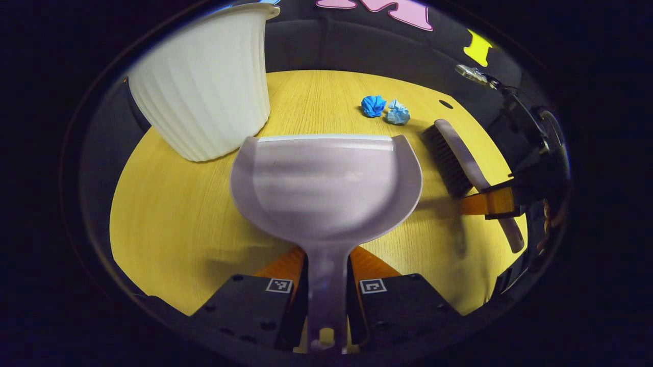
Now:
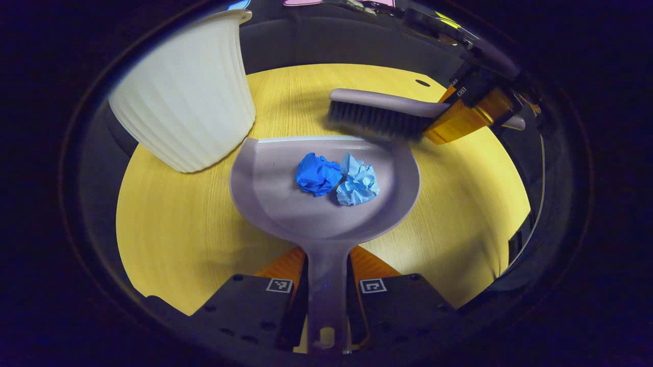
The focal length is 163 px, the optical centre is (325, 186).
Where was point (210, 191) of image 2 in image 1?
[212, 183]
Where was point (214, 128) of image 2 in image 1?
[225, 121]
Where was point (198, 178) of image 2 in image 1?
[202, 168]
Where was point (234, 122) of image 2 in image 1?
[247, 117]
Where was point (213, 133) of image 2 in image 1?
[223, 126]
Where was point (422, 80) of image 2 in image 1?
[446, 101]
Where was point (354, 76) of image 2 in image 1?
[376, 87]
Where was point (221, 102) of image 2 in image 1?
[236, 96]
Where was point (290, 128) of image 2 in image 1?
[301, 132]
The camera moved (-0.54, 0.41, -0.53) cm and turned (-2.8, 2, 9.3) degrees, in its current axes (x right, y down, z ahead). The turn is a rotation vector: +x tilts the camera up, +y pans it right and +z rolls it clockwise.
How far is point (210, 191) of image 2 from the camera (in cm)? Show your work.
In image 1: (212, 183)
Lens distortion: too large to triangulate
Depth by eye ≈ 18.5 cm
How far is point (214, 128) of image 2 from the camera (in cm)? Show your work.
In image 1: (225, 121)
Lens distortion: too large to triangulate
Depth by eye ≈ 15.8 cm
